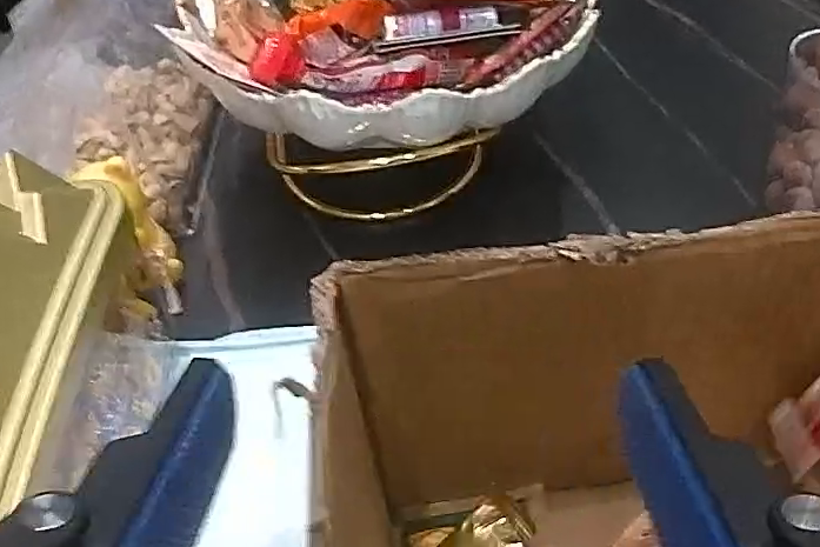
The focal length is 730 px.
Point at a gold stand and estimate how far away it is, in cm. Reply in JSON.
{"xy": [471, 141], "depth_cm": 41.2}
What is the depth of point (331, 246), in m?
0.443
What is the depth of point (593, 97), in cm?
55.4
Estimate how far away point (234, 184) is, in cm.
49.9
